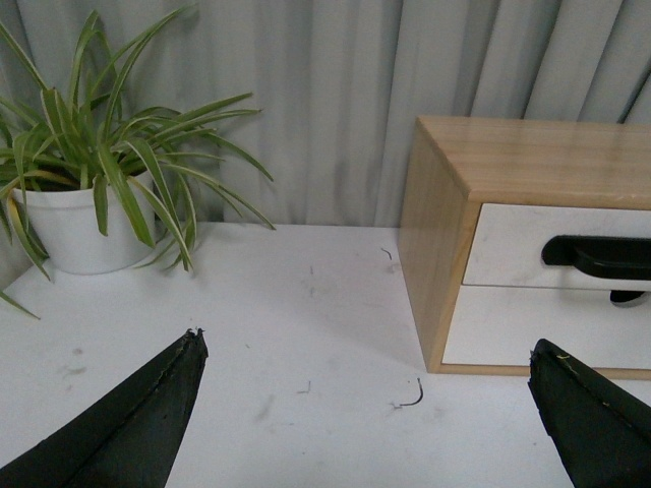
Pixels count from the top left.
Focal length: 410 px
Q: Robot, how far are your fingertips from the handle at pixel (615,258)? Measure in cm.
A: approximately 32.3cm
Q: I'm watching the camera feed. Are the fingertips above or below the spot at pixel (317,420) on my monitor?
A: above
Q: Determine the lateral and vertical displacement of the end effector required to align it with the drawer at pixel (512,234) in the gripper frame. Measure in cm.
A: 14.7cm to the right / 8.7cm down
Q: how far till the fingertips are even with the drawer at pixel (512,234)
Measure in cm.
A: approximately 22.0cm
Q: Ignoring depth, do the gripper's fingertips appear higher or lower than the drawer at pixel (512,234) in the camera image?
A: lower
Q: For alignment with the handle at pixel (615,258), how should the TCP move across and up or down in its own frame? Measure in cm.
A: 22.9cm to the right / 10.1cm down
